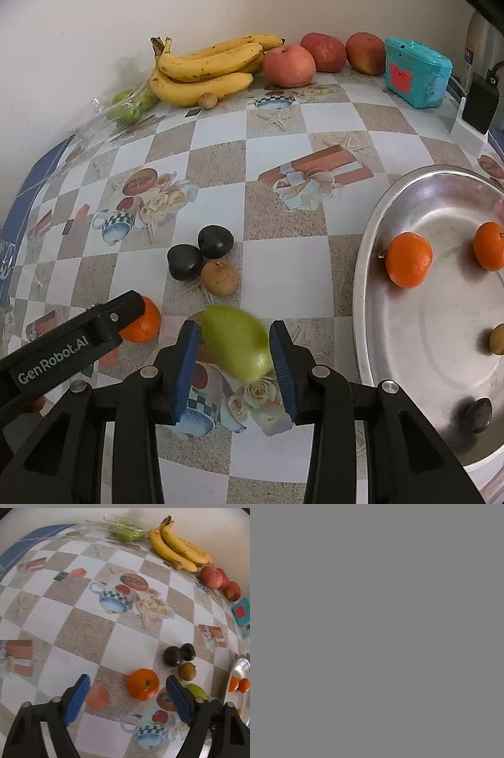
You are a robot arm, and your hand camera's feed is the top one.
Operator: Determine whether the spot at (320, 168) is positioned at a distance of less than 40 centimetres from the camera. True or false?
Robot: True.
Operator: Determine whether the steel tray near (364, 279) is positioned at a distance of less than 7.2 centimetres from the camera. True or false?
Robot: False.
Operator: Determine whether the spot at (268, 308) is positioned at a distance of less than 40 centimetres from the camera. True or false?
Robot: True.
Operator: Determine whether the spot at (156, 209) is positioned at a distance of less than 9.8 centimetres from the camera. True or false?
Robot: False.
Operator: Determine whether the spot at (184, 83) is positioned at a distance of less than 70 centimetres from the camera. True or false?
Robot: True.
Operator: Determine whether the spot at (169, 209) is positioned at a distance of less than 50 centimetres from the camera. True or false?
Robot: True.
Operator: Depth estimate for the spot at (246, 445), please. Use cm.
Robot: About 12.3 centimetres.
